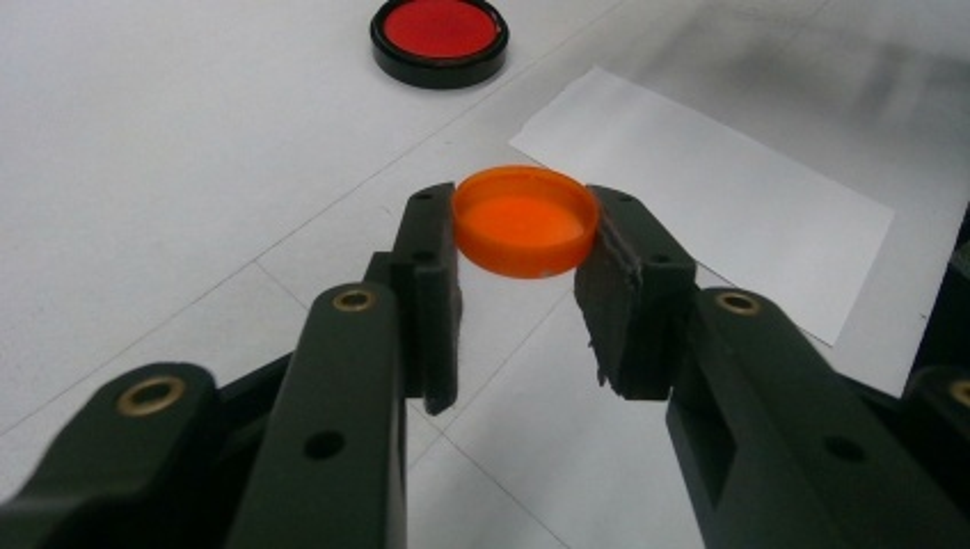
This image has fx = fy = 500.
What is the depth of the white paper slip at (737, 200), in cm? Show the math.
Real size ≈ 15.4 cm
Endpoints: (562, 90), (864, 280)
Size in the image = √((864 − 562)² + (280 − 90)²) = 357 px
Distance from the camera = focal length × real size / size in the image = 500 × 15.4 / 357 = 21.6 cm
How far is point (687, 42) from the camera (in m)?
0.278
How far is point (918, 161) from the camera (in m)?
0.237
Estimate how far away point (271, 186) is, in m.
0.198
